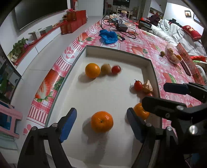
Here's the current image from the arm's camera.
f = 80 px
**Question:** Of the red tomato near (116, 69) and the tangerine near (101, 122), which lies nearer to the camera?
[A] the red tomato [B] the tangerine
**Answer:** [B] the tangerine

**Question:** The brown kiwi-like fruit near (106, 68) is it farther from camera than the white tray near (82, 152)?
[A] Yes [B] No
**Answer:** [A] Yes

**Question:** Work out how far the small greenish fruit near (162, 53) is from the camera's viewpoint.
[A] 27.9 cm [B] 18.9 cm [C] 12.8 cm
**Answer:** [A] 27.9 cm

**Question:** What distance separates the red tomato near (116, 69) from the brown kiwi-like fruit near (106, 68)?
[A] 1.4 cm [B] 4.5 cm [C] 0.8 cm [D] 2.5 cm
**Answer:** [D] 2.5 cm

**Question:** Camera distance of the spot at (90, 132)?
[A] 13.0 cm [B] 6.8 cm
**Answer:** [A] 13.0 cm

